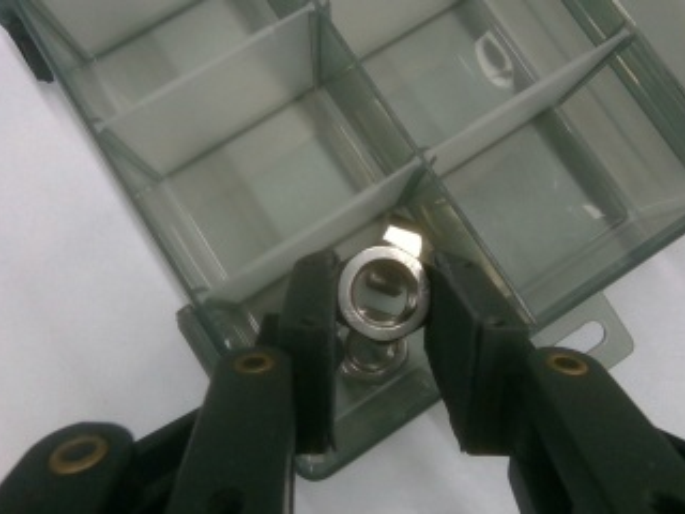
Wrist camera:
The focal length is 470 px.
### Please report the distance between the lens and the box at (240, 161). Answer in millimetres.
152mm

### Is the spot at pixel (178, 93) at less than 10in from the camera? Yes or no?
Yes

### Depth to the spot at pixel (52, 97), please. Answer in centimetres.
15.5cm

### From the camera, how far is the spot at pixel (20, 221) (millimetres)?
150mm

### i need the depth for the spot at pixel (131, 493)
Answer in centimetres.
5.6cm

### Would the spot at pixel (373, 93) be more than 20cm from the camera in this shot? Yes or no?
No

